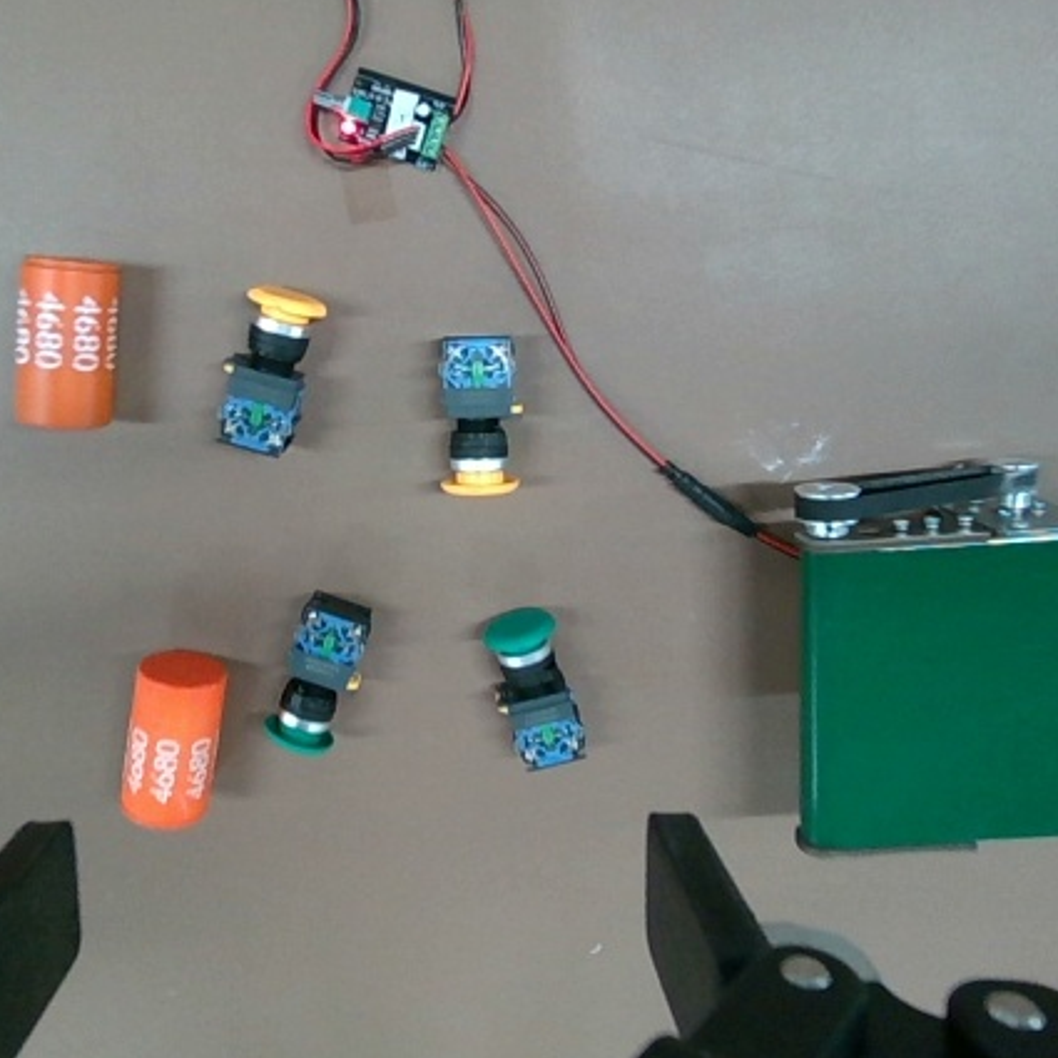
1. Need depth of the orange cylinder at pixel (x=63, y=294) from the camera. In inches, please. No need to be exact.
Its depth is about 18 inches.
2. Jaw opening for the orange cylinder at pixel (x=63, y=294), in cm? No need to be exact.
Somewhere near 5 centimeters.
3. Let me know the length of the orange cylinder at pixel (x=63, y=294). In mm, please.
My estimate is 78 millimeters.
